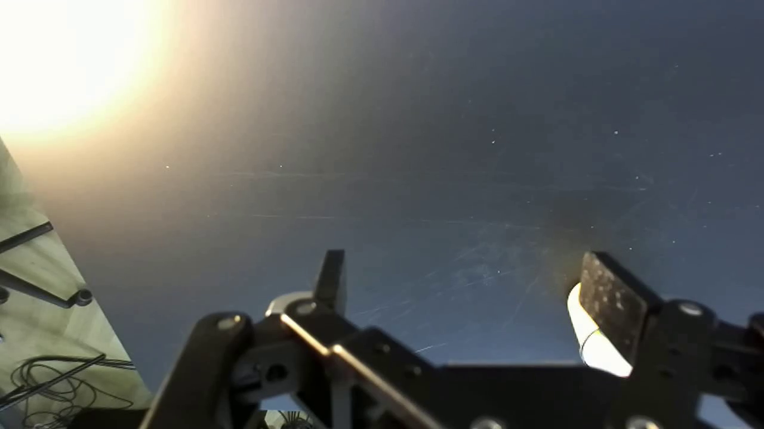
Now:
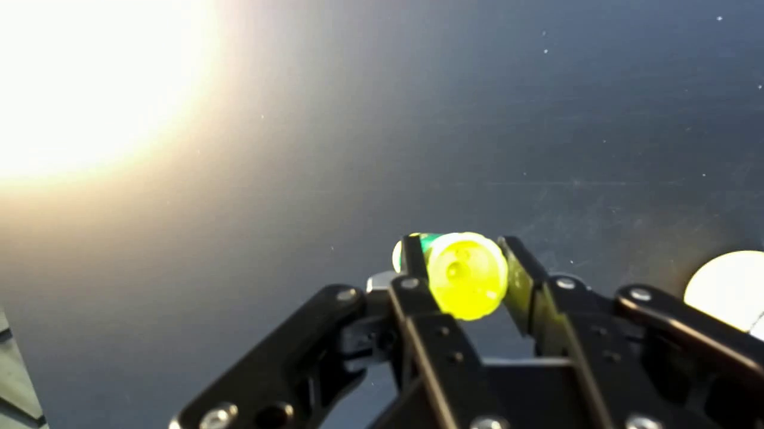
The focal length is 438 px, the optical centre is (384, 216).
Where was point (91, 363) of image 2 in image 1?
[153, 311]
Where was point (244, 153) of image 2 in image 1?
[267, 188]
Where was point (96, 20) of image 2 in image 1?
[144, 86]
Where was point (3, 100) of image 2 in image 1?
[69, 136]
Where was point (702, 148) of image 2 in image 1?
[593, 211]
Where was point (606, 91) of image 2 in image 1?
[533, 170]
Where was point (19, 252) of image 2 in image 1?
[91, 239]
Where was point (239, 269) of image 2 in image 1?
[264, 261]
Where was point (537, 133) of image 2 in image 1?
[482, 193]
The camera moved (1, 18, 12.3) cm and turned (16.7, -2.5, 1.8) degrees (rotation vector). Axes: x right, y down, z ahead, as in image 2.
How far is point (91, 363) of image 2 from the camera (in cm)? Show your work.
Match in image 1: (153, 311)
Lens distortion: small
With the camera's turn undone = (153, 311) rotated by (-16.7, 2.5, -1.8) degrees = (157, 462)
Disparity in y = 462 − 363 = 99 px
Pixels from centre = 462 − 216 = 246 px
Depth = (focal length × move down − pixels from centre × move ahead) ÷ disparity = (438 × 18 − 246 × 12.3) ÷ 99 = (7884 − 3025.8) ÷ 99 = 4858.2 ÷ 99 = 49.1 cm
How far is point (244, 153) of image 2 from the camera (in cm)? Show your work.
Match in image 1: (267, 188)
Lens distortion: small
With the camera's turn undone = (267, 188) rotated by (-16.7, 2.5, -1.8) degrees = (286, 321)
Disparity in y = 321 − 153 = 168 px
Pixels from centre = 321 − 216 = 105 px
Depth = (focal length × move down − pixels from centre × move ahead) ÷ disparity = (438 × 18 − 105 × 12.3) ÷ 168 = (7884 − 1291.5) ÷ 168 = 6592.5 ÷ 168 = 39.2 cm
